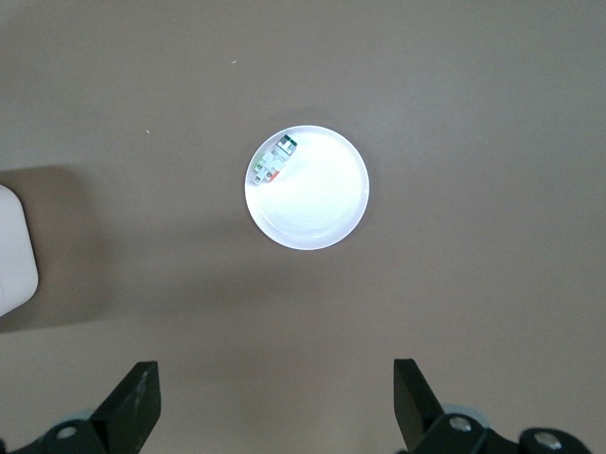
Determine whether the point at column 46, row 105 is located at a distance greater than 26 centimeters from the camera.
Yes.
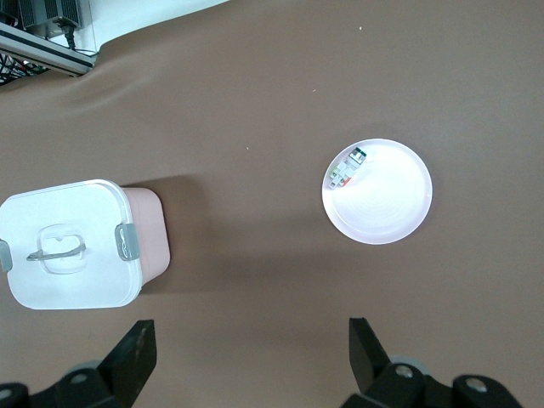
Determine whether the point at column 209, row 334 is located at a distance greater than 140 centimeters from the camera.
No.
